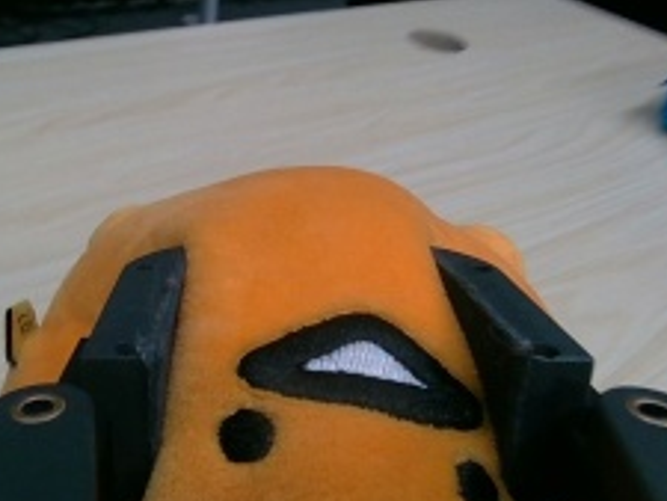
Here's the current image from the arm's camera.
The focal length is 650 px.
Q: How far does the spot at pixel (564, 369) lie from the point of view of this shot?
(A) 4.7 inches
(B) 2.9 inches
A: B
Q: How much distance separates the camera from the plush @ (318, 389)?
(A) 5.9 inches
(B) 3.2 inches
(C) 10.9 inches
(D) 1.7 inches
A: B
Q: Which is the closer of the two, the spot at pixel (241, 380) or the spot at pixel (1, 140)?
(A) the spot at pixel (241, 380)
(B) the spot at pixel (1, 140)
A: A
Q: What's the distance to the spot at pixel (34, 125) from the camera position?
(A) 3.0 inches
(B) 1.4 inches
(C) 6.4 inches
(D) 13.6 inches
A: D
Q: Could you estimate how far the spot at pixel (647, 143) is from the camera?
(A) 9.0 inches
(B) 18.1 inches
(C) 36.6 inches
A: B
Q: So is the spot at pixel (300, 303) further from the camera than 2 inches, would you say?
(A) No
(B) Yes
A: B
Q: does the spot at pixel (259, 416) sit further than 4 inches away from the lens
(A) No
(B) Yes
A: A
Q: Length of the straight line joining the plush @ (318, 389) and the spot at pixel (34, 125)?
(A) 22.3 inches
(B) 12.8 inches
A: B
